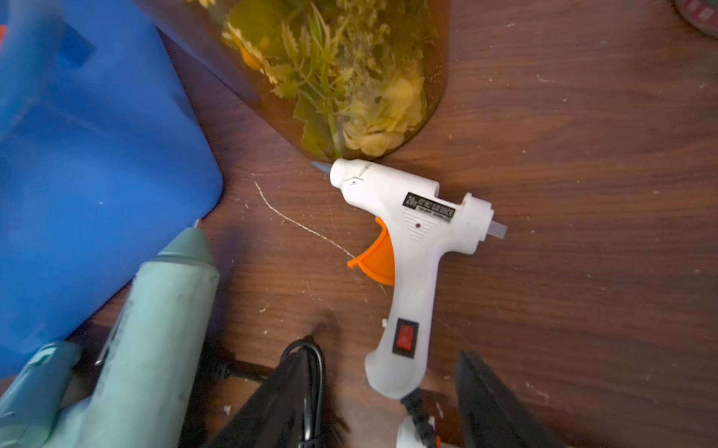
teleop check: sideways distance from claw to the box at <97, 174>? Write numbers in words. left by sixteen centimetres
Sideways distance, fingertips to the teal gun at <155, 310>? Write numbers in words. left by thirteen centimetres
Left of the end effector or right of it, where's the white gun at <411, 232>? right
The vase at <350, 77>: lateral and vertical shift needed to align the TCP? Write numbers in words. left by two centimetres; up by nine centimetres
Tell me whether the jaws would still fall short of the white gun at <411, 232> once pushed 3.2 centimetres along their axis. yes
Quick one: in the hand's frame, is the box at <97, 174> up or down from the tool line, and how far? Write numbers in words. up by five centimetres
